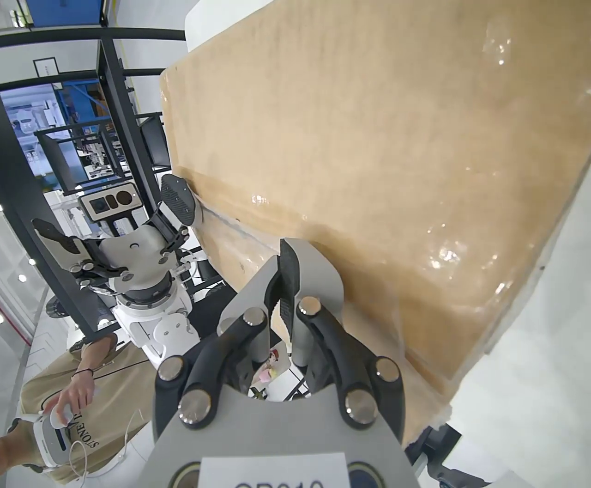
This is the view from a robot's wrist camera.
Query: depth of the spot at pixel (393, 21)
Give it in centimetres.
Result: 6.0 centimetres
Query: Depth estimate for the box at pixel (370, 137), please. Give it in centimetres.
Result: 7.3 centimetres
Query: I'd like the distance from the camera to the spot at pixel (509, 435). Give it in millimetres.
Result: 236 millimetres
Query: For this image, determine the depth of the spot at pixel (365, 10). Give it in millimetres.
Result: 64 millimetres
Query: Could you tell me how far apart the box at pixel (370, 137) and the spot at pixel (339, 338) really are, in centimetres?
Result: 6.6 centimetres
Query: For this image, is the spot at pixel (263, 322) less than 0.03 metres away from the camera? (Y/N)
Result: N
